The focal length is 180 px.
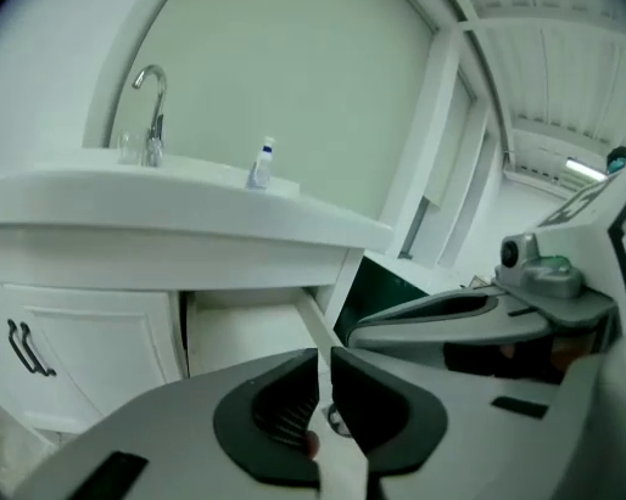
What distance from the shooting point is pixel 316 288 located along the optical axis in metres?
0.395

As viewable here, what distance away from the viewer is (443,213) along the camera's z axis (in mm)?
1625

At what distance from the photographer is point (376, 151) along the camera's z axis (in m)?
1.000

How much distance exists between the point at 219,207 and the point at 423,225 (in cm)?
207.5

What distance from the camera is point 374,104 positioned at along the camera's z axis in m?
0.855

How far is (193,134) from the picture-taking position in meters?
0.561

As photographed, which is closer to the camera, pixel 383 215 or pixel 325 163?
pixel 325 163

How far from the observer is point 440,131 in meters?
0.996

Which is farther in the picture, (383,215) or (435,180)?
(435,180)

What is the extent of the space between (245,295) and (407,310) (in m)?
0.319

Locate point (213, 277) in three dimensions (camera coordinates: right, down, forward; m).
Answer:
(-0.133, 0.036, 0.229)

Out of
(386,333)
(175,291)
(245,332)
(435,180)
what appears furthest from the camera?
(435,180)

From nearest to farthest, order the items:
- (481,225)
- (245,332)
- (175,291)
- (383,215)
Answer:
(175,291) < (245,332) < (383,215) < (481,225)

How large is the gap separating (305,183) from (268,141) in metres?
0.358

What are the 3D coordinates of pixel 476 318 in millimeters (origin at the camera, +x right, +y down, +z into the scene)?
(73, 29, 61)

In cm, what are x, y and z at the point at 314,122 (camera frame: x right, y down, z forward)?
(0.3, -59.3, 76.5)

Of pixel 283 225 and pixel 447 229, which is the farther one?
pixel 447 229

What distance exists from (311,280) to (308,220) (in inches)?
4.92

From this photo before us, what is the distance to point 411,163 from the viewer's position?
3.450ft

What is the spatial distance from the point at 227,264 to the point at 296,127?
75.9 centimetres

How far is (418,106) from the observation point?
980 millimetres

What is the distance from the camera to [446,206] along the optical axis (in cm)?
160.7

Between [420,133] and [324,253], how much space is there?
1.235m
